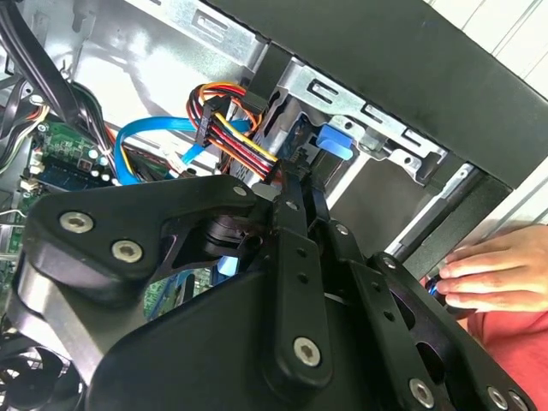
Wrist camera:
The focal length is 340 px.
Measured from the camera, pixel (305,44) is 11.7 cm away.
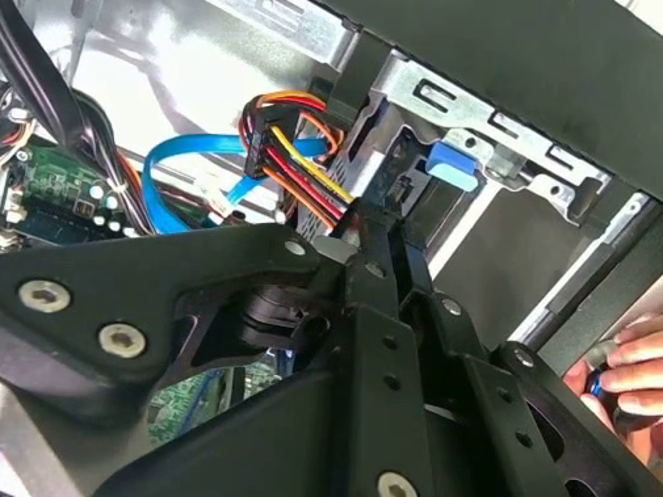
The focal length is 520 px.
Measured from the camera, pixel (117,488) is 5.6 cm away.
